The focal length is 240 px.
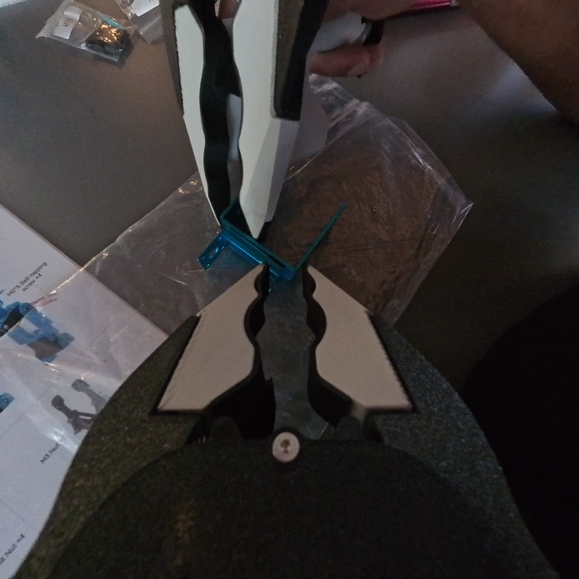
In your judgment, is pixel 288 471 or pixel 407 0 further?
pixel 407 0

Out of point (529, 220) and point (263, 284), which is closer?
point (263, 284)

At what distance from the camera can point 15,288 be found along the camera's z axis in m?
0.144

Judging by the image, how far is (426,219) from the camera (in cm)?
19.1

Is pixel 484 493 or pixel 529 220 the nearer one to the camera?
pixel 484 493

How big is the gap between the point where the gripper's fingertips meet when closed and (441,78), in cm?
24.5

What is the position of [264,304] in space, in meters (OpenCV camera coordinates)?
(-0.016, 0.010, 0.160)

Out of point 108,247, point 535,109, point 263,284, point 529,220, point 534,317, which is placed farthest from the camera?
point 535,109

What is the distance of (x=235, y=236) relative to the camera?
0.148 m

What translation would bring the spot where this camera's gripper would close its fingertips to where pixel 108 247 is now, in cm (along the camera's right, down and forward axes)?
(-11.7, -1.3, 0.3)

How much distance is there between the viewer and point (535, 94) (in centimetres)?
23.9

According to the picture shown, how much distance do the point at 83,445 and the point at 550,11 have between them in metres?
0.329

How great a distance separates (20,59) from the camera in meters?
0.178

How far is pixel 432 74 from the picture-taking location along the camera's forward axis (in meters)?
0.228

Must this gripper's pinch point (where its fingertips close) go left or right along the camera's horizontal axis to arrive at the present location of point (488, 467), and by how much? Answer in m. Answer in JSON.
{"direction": "right", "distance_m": 0.043}

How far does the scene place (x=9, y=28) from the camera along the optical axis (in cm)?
18.2

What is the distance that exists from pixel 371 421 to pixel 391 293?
0.415 feet

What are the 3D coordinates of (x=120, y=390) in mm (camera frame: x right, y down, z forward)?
(-46, 28, 67)

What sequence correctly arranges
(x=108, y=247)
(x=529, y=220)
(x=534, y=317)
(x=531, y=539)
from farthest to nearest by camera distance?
(x=529, y=220) → (x=534, y=317) → (x=108, y=247) → (x=531, y=539)

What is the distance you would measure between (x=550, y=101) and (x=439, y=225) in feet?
0.556

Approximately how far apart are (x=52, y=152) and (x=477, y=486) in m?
0.266

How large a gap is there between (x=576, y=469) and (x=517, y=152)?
9.56 inches

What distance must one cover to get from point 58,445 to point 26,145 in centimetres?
19.1

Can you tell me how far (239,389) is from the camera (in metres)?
0.067

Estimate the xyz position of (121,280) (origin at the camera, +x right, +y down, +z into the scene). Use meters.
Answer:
(-0.105, -0.006, 0.153)

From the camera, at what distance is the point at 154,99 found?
0.605ft

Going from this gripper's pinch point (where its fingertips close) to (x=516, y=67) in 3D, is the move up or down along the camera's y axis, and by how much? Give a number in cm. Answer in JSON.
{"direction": "up", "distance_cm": 20.9}
